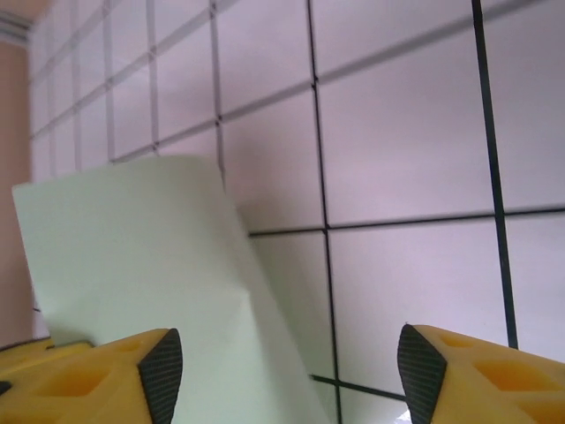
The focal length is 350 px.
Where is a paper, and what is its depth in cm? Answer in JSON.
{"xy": [138, 247], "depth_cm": 17.3}
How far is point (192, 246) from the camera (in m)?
0.177
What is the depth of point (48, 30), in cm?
56.8
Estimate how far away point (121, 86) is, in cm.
41.1
